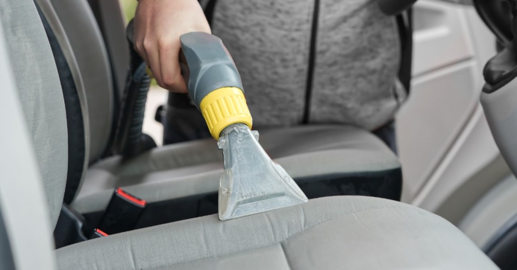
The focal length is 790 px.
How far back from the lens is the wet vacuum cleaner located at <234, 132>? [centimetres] about 92.4cm
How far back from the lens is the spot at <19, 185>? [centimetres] about 71.4cm
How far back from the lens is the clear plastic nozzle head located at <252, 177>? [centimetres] about 92.4cm
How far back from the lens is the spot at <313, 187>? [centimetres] about 119.4cm
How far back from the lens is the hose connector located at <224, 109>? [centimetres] about 91.3cm
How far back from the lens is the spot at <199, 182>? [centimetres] about 120.7cm
